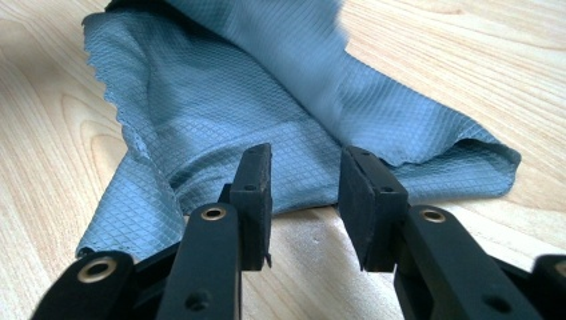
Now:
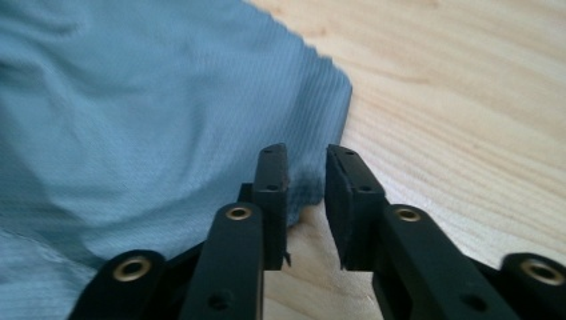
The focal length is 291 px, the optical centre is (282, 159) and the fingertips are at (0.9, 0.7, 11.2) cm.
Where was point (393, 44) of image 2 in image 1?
[529, 21]
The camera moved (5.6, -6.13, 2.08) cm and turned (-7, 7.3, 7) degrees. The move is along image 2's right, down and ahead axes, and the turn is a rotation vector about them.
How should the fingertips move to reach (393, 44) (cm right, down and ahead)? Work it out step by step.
In image 1: (529, 21)
Lens distortion: small
Without the rotation = (529, 21) rotated by (7, -7.3, -7) degrees = (466, -37)
Disparity in y = -37 - 44 = -81 px
Pixels from centre = -37 - 159 = -196 px
Depth = (focal length × move down - pixels from centre × move ahead) / disparity = (291 × (-6.13) - (-196) × 2.08) / (-81) = (-1783.83 - (-407.68)) / (-81) = -1376.15 / (-81) = 17.0 cm
Right of the camera = (x - centre x) × depth / focal length = (393 - 282) × 17.0 / 291 = 6.5 cm
Down from the camera = (y - centre y) × depth / focal length = (44 - 159) × 17.0 / 291 = -6.7 cm
Offset = (right, down, depth) - fingertips = (6.5, -6.7, 17.0) - (0.9, 0.7, 11.2) = (5.6, -7.4, 5.8) cm
Would closing now pinch that exact spot? no
